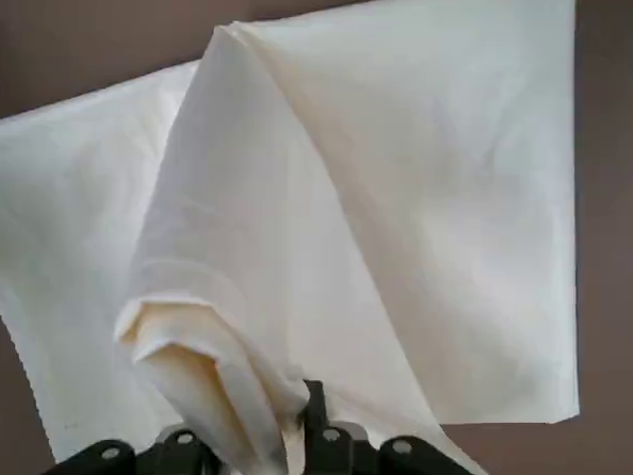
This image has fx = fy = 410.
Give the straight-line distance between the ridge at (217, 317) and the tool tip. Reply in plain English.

The ridge at (217, 317) is located 5.7 centimetres from the end effector's fingertips.

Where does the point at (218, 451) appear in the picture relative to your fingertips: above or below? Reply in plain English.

The point at (218, 451) appears below the fingertips in the picture.

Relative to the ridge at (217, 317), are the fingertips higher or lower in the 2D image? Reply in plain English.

The fingertips are lower in the 2D image.

